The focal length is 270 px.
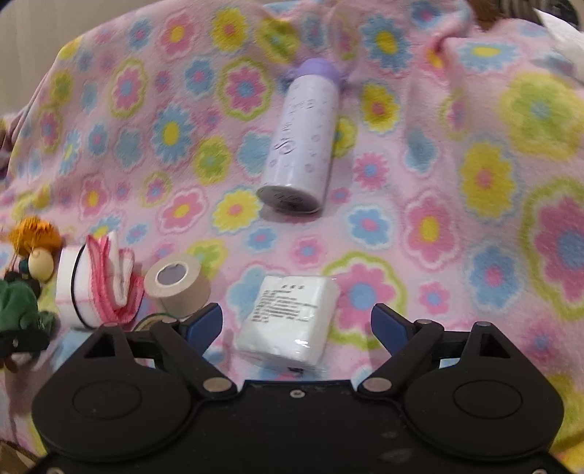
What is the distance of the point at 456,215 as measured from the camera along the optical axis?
187mm

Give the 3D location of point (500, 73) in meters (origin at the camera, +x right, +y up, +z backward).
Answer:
(0.145, 0.122, -0.128)

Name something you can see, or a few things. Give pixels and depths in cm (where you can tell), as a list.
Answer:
- lilac bottle (302, 142): 23.7 cm
- beige tape roll (177, 280): 18.3 cm
- white tissue pack (289, 317)

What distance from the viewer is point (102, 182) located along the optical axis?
0.30 m

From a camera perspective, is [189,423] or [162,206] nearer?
[189,423]

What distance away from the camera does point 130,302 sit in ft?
0.61

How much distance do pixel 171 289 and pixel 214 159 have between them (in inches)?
7.17

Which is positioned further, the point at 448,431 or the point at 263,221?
the point at 263,221

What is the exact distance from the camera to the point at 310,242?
0.776 feet

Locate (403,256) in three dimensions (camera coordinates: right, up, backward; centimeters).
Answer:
(8.8, -1.3, -21.8)

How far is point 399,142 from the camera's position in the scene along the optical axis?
0.26 metres

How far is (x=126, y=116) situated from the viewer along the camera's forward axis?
0.904 ft

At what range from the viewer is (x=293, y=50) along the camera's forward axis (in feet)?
0.94

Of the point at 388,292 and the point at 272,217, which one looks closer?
the point at 388,292

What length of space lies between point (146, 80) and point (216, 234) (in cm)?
22.9

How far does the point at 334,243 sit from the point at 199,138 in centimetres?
20.6

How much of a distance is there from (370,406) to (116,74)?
1.386 feet

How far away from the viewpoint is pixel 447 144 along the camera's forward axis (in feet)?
0.67
